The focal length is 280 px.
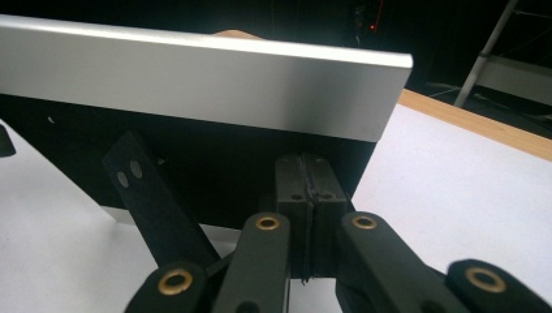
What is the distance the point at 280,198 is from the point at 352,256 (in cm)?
2.3

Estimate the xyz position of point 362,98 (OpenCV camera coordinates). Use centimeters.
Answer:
(2.6, -1.7, 8.3)

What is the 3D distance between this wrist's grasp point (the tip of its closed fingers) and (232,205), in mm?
62

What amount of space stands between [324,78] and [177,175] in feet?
0.28

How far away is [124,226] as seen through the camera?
0.682 ft

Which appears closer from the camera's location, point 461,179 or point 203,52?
point 203,52

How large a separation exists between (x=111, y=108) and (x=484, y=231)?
0.26m

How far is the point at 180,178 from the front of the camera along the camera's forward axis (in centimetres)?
13.4

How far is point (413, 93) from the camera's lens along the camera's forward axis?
1.383 feet

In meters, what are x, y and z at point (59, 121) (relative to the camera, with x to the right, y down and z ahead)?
(-0.097, -0.015, 0.126)

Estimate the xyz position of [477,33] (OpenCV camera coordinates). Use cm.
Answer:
(96.4, -58.7, 134.2)

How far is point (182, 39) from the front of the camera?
74 millimetres

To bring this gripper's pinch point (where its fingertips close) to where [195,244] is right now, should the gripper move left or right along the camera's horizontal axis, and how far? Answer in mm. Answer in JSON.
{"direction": "left", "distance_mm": 37}

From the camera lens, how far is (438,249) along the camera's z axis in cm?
20.5

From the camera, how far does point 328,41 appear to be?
161.5 centimetres

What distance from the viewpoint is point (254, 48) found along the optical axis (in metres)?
0.07

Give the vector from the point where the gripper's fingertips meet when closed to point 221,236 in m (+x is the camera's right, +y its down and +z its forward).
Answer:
(-0.045, 0.048, 0.081)

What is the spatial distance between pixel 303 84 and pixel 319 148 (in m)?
0.03

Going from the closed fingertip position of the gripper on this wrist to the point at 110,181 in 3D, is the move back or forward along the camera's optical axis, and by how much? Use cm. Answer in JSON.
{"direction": "forward", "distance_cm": 4.8}

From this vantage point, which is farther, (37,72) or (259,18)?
(259,18)

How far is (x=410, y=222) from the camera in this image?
22.3 cm

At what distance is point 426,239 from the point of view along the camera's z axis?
211 millimetres

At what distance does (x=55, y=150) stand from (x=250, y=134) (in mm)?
114

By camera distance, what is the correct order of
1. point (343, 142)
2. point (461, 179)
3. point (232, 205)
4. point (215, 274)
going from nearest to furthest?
point (215, 274), point (343, 142), point (232, 205), point (461, 179)

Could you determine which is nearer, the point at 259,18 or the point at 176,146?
the point at 176,146

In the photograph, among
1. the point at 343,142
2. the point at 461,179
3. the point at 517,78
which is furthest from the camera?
the point at 517,78
